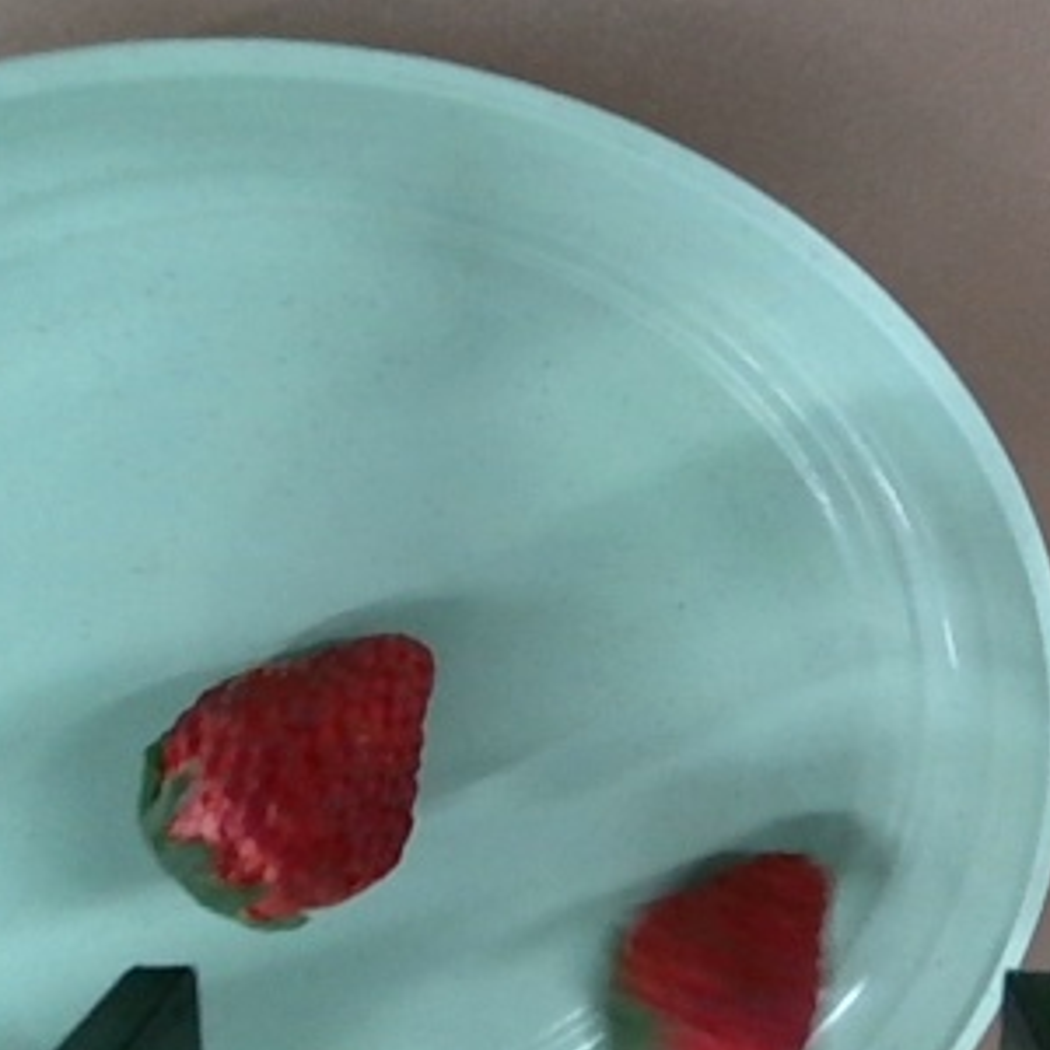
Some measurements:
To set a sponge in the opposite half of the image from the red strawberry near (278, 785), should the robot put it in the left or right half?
Right
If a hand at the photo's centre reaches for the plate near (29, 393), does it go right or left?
Left
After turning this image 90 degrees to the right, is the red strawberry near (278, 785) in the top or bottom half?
Top
